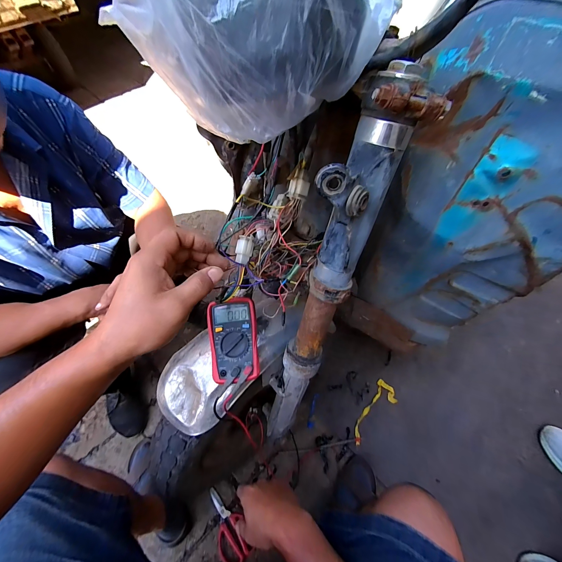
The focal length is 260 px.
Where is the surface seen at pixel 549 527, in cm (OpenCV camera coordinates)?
(72.7, 66.6, 70.6)

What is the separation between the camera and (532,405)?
868 millimetres

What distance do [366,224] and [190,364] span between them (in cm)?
35.3

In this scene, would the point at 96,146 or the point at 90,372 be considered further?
the point at 96,146

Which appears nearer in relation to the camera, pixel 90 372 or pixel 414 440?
pixel 90 372

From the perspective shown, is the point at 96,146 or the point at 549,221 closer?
the point at 549,221

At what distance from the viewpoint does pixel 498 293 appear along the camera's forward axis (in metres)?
0.444

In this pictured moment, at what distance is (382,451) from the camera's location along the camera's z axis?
0.813 meters

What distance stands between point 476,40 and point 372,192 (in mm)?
209

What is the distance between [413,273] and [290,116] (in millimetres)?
397

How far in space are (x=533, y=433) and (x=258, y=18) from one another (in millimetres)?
1229

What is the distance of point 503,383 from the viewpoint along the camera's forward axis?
912mm

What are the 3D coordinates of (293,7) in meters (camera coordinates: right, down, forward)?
(0.007, -0.152, 0.145)

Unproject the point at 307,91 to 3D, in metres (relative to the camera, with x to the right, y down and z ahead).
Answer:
(0.019, -0.134, 0.185)

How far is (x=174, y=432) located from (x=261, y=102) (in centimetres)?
50.7

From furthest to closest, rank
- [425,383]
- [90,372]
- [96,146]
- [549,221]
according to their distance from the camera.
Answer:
1. [425,383]
2. [96,146]
3. [549,221]
4. [90,372]

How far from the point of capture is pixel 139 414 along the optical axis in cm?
84.0

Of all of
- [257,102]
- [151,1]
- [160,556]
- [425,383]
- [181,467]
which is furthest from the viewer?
[425,383]

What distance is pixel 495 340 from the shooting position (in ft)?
3.186

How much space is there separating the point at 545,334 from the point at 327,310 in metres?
1.163

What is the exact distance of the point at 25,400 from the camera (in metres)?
0.208

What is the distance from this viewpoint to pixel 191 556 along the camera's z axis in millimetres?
701

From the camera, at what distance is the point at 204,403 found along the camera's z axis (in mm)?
418
